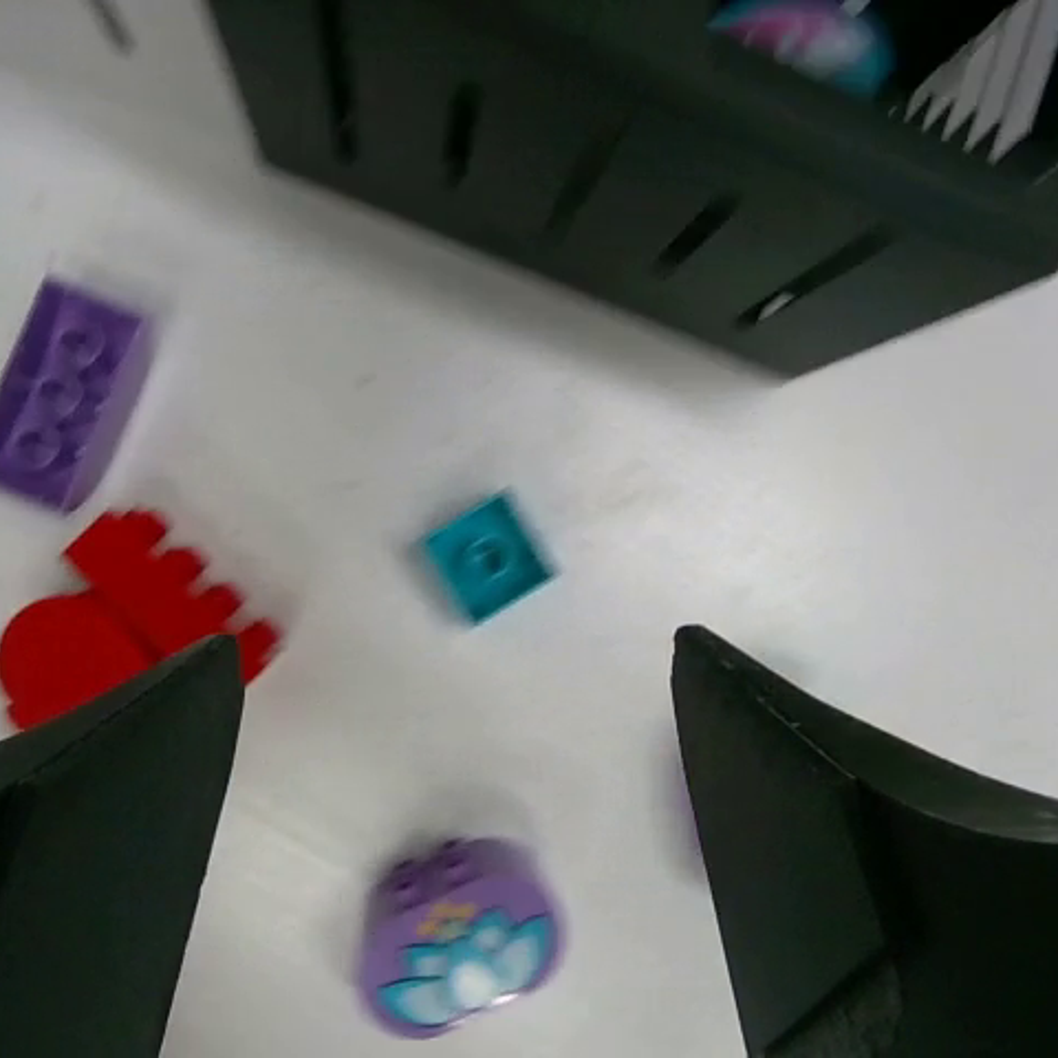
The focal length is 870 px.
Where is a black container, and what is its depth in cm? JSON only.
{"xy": [607, 144], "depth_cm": 18.7}
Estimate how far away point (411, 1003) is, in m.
0.25
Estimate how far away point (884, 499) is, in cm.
30.1
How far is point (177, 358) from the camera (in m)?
0.28
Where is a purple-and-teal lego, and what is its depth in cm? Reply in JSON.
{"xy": [461, 920], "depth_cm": 25.3}
